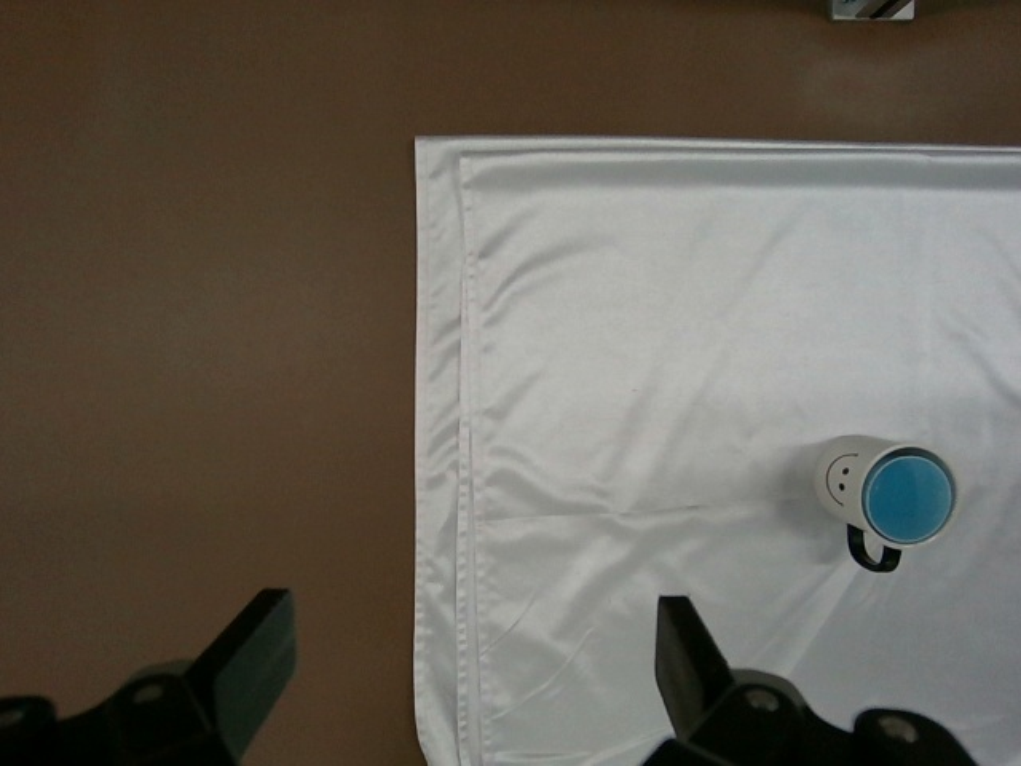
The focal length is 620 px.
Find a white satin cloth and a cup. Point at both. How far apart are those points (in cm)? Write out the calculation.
White satin cloth: pixel (658, 318), depth ≈ 61.0 cm
Cup: pixel (890, 490), depth ≈ 53.5 cm
Difference in the image plane ≈ 24.5 cm
Depth difference = 61.0 - 53.5 = 7.5 cm
Straight-line distance = √(difference in the image plane² + depth difference²) = √(24.5² + 7.5²) = 25.6 cm
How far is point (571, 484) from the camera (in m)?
0.615
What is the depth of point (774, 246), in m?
0.610
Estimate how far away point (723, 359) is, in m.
0.614
